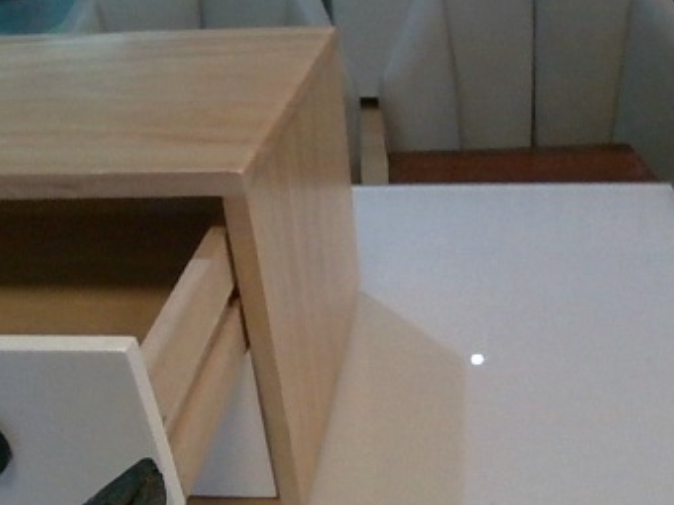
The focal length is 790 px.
How far does the spot at (552, 347) sit from the wooden cabinet seen at (50, 119)?
Options: 37.5 cm | 25.6 cm
Answer: 37.5 cm
The spot at (548, 54) vs the wooden cabinet seen at (50, 119), which is nearer the lens?
Options: the wooden cabinet seen at (50, 119) | the spot at (548, 54)
Answer: the wooden cabinet seen at (50, 119)
quick q: the spot at (470, 155) under 200 cm from the cam?
Options: Yes | No
Answer: Yes
The spot at (82, 420) and the spot at (385, 383): which is further from the camera?
Options: the spot at (385, 383) | the spot at (82, 420)
Answer: the spot at (385, 383)
From where the camera sits, does the spot at (60, 450) lie nearer than the spot at (552, 347)?
Options: No | Yes
Answer: Yes
